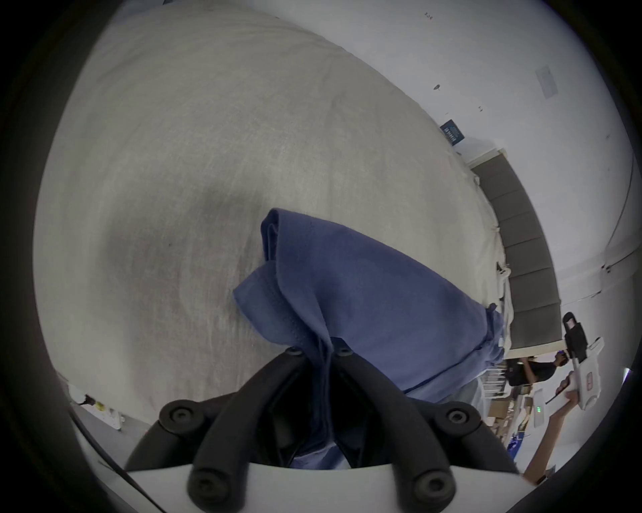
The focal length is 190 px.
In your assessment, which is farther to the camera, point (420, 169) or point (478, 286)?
point (478, 286)

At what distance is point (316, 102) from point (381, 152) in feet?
0.360

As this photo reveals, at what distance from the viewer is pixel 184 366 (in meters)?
0.072

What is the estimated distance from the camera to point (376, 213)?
182 mm

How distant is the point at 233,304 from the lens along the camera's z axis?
0.097m

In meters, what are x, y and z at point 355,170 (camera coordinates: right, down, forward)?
(0.035, -0.090, 0.182)

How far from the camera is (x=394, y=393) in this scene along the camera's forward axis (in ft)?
0.180

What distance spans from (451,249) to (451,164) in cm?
46.2

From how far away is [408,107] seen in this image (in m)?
0.494

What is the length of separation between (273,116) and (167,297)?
169 millimetres

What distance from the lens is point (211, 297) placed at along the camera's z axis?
0.091 metres

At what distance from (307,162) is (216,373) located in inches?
6.58

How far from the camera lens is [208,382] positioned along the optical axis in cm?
7.7

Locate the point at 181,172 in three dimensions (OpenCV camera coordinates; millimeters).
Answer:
(-90, -54, 92)

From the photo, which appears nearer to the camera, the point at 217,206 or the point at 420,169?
the point at 217,206

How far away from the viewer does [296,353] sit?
86 millimetres

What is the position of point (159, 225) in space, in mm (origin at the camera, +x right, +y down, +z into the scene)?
(-92, -18, 81)

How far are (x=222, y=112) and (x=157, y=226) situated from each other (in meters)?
0.110

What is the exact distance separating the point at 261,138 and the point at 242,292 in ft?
0.394

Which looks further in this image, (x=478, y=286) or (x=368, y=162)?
(x=478, y=286)

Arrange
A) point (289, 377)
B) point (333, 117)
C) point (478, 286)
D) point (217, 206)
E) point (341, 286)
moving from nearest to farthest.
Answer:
point (289, 377)
point (217, 206)
point (341, 286)
point (333, 117)
point (478, 286)

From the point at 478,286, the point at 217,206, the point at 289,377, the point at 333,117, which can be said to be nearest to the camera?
the point at 289,377

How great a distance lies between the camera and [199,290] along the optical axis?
88mm
